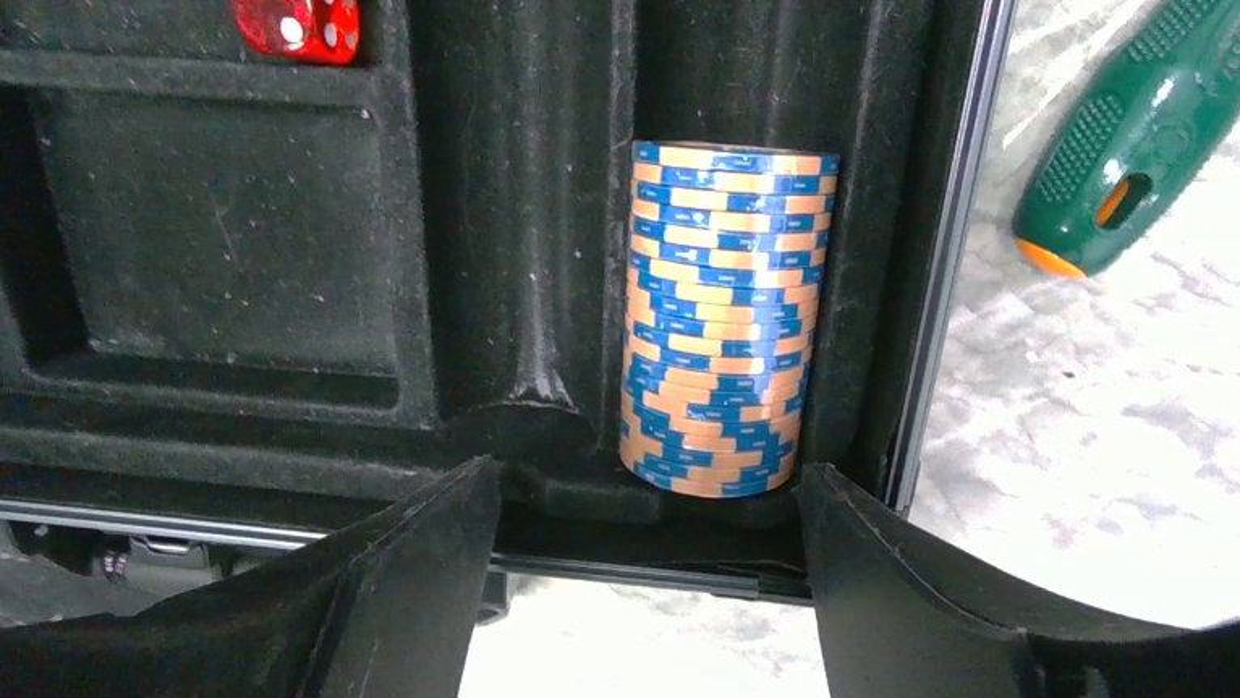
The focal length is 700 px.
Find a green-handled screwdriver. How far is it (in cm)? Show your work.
Location: (1146, 131)
Edge pixels: (1096, 75), (1205, 159)
Apparent size = sqrt((1205 - 1096)**2 + (159 - 75)**2) = 138 px
Physical size ~ 2.6 cm
Depth = focal length * physical size / apparent size = 700 * 2.6 / 138 = 13.2 cm
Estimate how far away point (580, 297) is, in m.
0.166
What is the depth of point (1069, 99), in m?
0.151
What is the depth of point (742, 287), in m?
0.126
